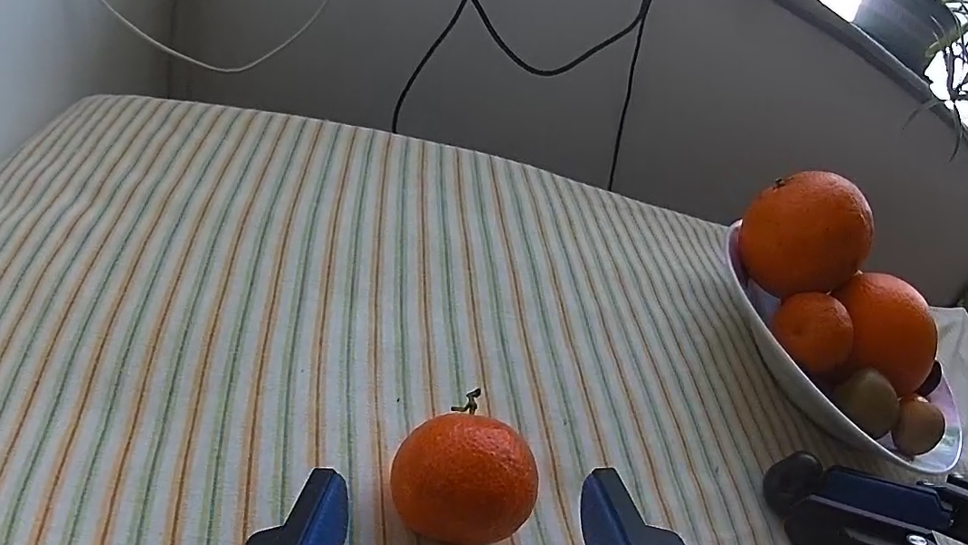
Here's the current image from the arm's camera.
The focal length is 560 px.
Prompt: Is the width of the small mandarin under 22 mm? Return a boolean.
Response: false

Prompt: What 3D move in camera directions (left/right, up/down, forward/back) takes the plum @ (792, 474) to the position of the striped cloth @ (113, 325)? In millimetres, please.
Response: 235 mm left, 55 mm up and 21 mm back

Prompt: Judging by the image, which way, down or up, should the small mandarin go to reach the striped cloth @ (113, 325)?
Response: up

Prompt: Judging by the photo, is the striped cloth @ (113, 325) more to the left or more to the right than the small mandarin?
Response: left

